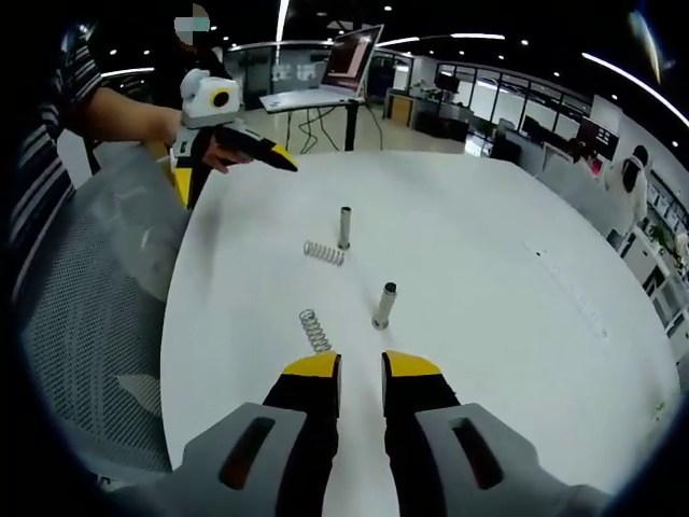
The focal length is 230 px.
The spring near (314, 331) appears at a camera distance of 21 cm.
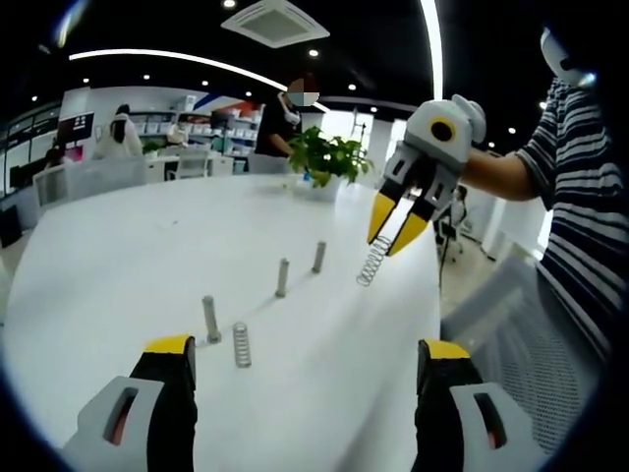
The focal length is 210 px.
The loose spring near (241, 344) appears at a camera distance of 19 cm.
